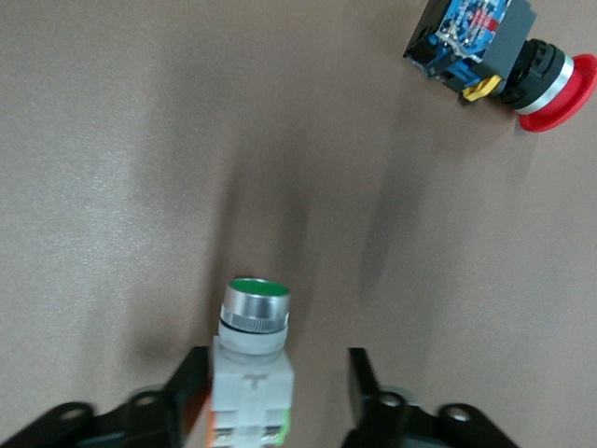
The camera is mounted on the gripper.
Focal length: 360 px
- Compared to point [66, 352], how much farther from the lens is point [580, 175]? Roughly is fine.
- 50 mm
- Compared to point [150, 86], how much farther from the lens is point [335, 342]? Roughly is fine.
- 30 mm
- Compared to point [363, 92], how much farther from the lens is point [524, 301]? Roughly is fine.
- 34 mm
- distance camera point [581, 186]
Roughly is fine.
- 198 mm
- If I drew a straight line from point [66, 352] to point [363, 92], how long would it be? Roughly is fine.
- 168 mm
- Estimate the real-world distance between point [150, 86] and point [524, 301]. Roughly is fine.
- 214 mm
